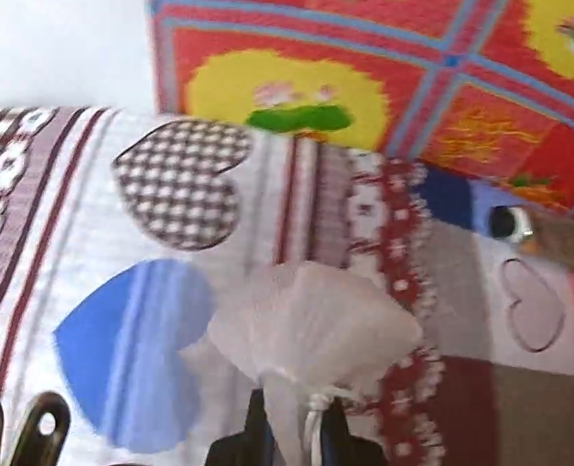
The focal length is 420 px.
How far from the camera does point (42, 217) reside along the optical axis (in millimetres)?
189

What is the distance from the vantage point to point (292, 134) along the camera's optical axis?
0.241 metres

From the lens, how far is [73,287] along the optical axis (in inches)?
6.80

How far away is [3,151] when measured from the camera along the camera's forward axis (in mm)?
205

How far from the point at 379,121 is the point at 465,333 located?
122 mm

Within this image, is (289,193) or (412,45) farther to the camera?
(289,193)

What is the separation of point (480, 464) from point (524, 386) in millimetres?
49

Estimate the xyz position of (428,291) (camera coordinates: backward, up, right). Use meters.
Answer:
(-0.198, -0.027, 0.069)

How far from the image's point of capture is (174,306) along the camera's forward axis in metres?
0.176

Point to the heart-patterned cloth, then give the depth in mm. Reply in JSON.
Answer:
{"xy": [143, 198], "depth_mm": 202}

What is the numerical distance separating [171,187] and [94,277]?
2.34 inches

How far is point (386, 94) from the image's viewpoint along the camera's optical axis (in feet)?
0.690

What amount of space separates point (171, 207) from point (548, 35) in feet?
0.665

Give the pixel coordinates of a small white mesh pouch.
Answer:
(307,329)

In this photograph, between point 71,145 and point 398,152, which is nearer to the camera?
point 71,145

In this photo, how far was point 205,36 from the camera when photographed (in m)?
0.189

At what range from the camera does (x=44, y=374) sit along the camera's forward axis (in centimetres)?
15.0

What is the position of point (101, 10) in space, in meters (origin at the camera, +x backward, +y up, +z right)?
(-0.179, 0.117, -0.092)

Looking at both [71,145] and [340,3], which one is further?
[71,145]
